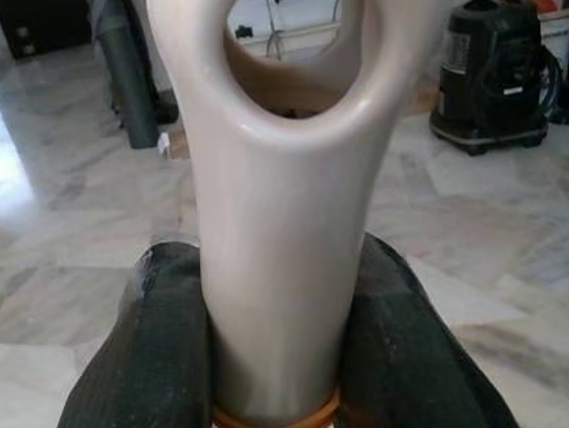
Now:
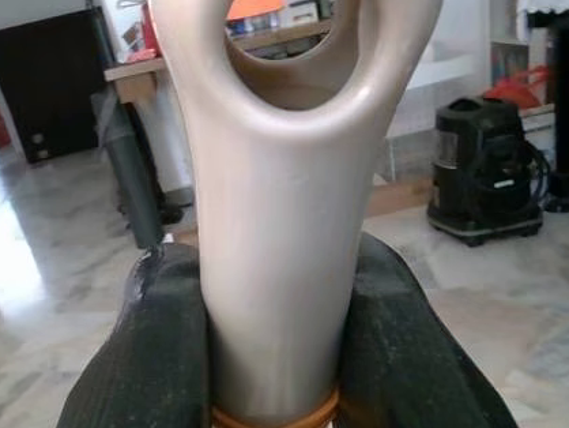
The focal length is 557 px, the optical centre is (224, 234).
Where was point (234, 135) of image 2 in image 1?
moved
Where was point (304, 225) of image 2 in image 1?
moved
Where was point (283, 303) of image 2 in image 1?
moved
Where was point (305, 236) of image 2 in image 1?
moved
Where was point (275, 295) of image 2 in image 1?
moved
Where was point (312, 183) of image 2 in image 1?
moved
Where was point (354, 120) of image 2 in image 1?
on the gripper
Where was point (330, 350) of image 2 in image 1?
on the gripper
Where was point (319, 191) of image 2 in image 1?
moved
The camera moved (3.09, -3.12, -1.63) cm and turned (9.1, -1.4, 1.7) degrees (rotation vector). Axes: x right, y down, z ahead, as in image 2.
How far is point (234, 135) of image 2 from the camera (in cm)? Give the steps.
Same point in image 1: it moved, so can't triangulate
Depth by eye ≈ 6.2 cm
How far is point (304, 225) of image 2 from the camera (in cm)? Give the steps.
Same point in image 1: it moved, so can't triangulate
Depth by eye ≈ 6.5 cm
